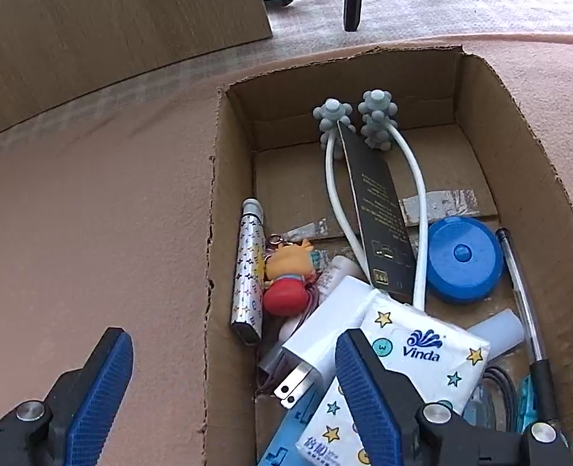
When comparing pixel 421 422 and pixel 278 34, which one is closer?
pixel 421 422

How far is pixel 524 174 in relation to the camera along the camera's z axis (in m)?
0.183

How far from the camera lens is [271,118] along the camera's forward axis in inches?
10.01

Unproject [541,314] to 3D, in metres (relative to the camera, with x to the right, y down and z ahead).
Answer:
(0.137, 0.042, 0.170)

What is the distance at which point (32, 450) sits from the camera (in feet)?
0.182

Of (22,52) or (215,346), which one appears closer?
(215,346)

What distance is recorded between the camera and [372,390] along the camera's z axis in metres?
0.087

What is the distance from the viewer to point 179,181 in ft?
0.916

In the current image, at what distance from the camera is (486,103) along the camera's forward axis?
21.0cm

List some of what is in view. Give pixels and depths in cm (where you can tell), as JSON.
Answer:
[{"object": "round blue case", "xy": [463, 260], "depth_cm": 19.5}, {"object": "white plug charger", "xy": [325, 333], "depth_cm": 16.0}, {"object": "open brown cardboard box", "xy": [539, 150], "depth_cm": 16.6}, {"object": "Vinda tissue pack", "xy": [413, 352], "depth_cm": 13.8}, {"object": "clear pen", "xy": [523, 295]}]

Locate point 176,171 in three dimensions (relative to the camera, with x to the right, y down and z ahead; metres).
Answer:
(-0.083, -0.047, 0.286)

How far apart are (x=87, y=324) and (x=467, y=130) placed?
292 mm

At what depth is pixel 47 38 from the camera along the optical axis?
0.318 meters

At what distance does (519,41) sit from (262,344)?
14.26 inches

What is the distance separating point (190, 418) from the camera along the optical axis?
19.4 cm

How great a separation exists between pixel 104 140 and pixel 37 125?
0.447 feet

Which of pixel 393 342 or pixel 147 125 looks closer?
pixel 393 342

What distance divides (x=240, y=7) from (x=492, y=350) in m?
0.352
